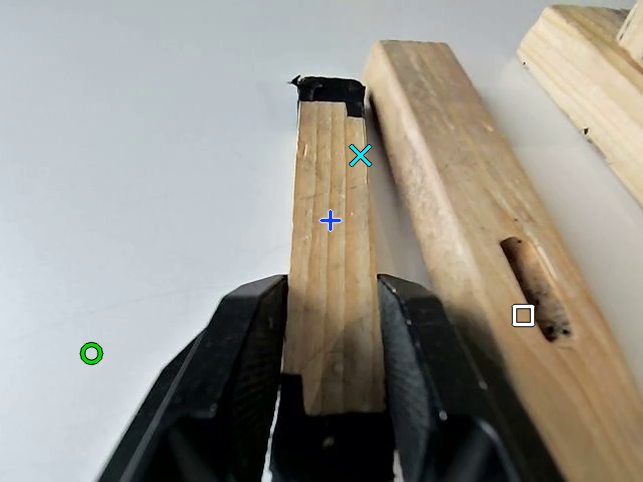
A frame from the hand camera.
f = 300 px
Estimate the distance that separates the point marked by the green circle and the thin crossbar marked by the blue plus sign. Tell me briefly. Estimated: 8.9 cm.
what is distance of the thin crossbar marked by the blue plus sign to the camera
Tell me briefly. Approximately 10.8 cm.
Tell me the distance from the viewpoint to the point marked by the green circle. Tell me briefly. Around 9.8 cm.
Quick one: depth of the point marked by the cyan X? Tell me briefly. Estimated at 12.5 cm.
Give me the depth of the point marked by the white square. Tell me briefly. 8.7 cm.
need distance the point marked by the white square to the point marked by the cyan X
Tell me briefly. It's about 8.2 cm.
